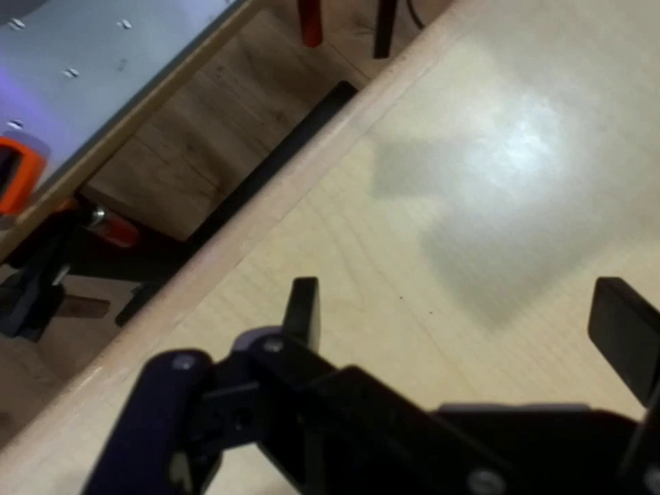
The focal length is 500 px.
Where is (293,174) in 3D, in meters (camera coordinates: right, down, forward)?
(-0.022, -0.045, 0.311)

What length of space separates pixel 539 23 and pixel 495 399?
0.248 metres

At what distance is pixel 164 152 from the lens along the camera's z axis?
3.614 feet

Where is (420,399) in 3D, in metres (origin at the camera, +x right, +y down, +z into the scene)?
(0.054, 0.090, 0.295)

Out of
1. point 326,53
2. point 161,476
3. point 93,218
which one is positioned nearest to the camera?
point 161,476

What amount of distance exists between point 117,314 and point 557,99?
97.4cm

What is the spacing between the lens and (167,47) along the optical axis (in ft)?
0.960

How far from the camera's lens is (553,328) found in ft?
0.993

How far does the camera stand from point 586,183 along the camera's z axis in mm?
316

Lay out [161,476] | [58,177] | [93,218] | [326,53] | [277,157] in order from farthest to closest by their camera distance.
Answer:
[326,53] → [277,157] → [93,218] → [58,177] → [161,476]

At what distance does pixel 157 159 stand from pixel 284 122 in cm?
28.2

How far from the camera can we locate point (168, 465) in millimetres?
82

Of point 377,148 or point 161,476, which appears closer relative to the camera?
point 161,476

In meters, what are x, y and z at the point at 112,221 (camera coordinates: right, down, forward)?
(-0.166, -0.020, 0.400)

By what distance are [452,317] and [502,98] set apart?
14.6cm

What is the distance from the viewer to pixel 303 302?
0.451 ft

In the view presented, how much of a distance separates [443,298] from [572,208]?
0.337 feet

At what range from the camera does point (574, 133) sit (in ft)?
1.050

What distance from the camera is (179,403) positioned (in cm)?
9.6

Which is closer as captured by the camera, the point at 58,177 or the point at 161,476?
the point at 161,476

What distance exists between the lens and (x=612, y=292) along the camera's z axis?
143 millimetres

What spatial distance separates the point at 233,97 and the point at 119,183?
30.1cm

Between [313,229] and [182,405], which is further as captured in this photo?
[313,229]
